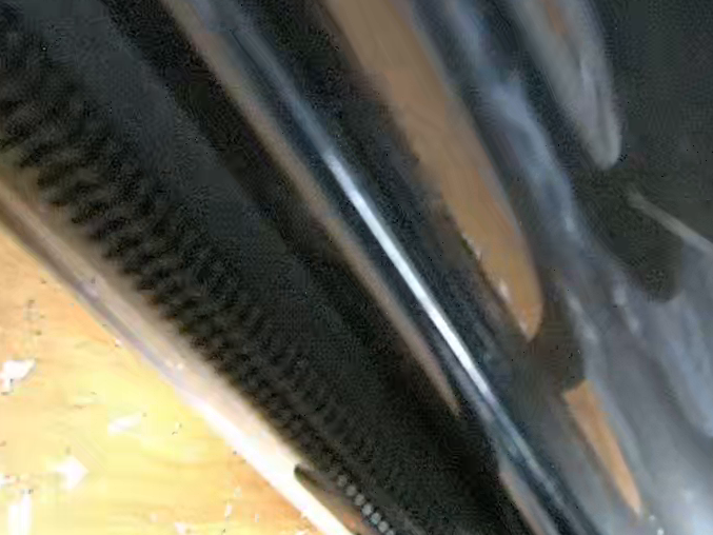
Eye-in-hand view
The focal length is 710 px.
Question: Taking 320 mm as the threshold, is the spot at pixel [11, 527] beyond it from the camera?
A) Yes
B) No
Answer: B) No

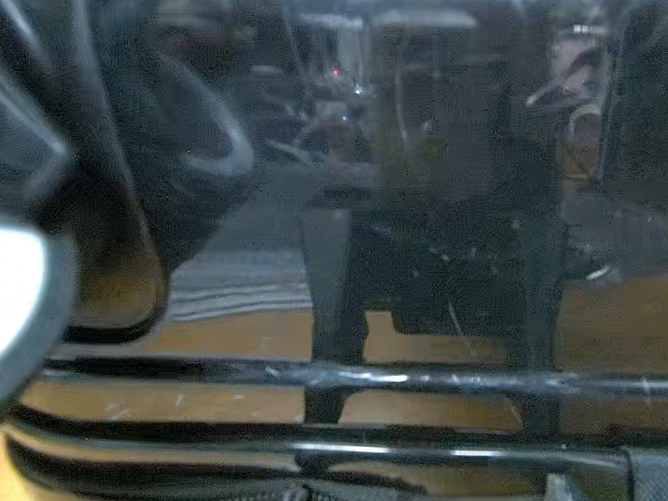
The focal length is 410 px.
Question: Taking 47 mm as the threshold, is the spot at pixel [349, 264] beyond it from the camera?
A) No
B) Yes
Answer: B) Yes

